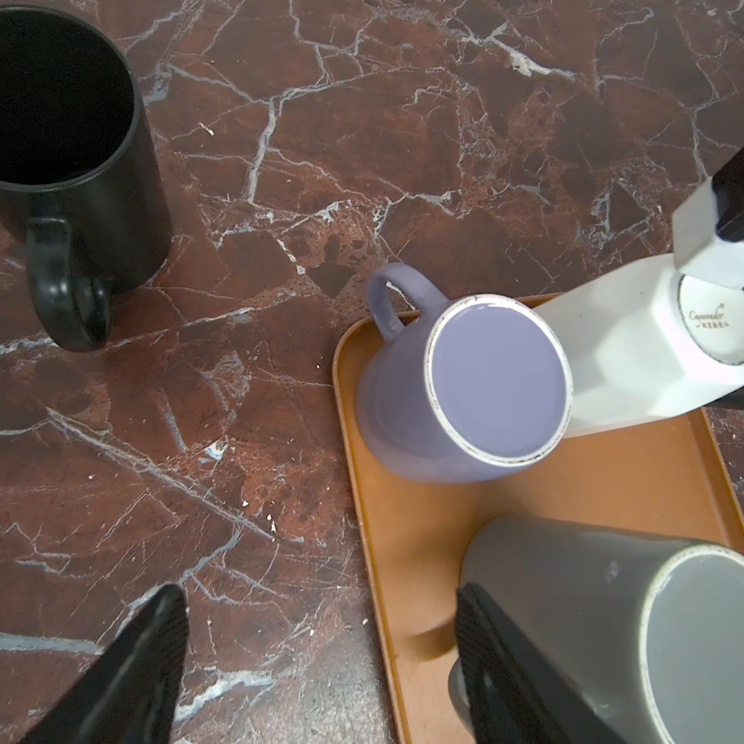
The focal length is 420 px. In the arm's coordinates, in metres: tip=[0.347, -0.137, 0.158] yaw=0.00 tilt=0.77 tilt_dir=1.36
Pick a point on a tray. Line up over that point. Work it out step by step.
Tray: pixel (644, 478)
Where the gripper would land: (265, 545)
Error right in the picture ≈ 0.263 m
Error up in the picture ≈ 0.034 m
Picture right, in the arm's axes = (cos(yaw), sin(yaw)) = (cos(0.00), sin(0.00)) = (1.000, 0.000)
Picture up, in the arm's axes = (-sin(yaw), cos(yaw)) = (0.000, 1.000)
Move = error right × picture right + error up × picture up = 0.263 × (1.000, 0.000) + 0.034 × (0.000, 1.000) = (0.263, 0.034) m
Goal = tip + move = (0.347, -0.137) + (0.263, 0.034) = (0.610, -0.103) m
Length of the move = √(0.263² + 0.034²) = 0.265 m
Lined up already (within 0.02 m)? 0.265 ≥ 0.02, so no
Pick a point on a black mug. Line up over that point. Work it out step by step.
Black mug: pixel (24, 88)
Where the gripper would land: (265, 545)
Error right in the picture ≈ -0.124 m
Error up in the picture ≈ 0.198 m
Picture right, in the arm's axes = (cos(yaw), sin(yaw)) = (cos(0.00), sin(0.00)) = (1.000, 0.000)
Picture up, in the arm's axes = (-sin(yaw), cos(yaw)) = (0.000, 1.000)
Move = error right × picture right + error up × picture up = -0.124 × (1.000, 0.000) + 0.198 × (0.000, 1.000) = (-0.124, 0.198) m
Goal = tip + move = (0.347, -0.137) + (-0.124, 0.198) = (0.223, 0.061) m
Length of the move = √((-0.124)² + 0.198²) = 0.234 m
Lined up already (within 0.02 m)? 0.234 ≥ 0.02, so no
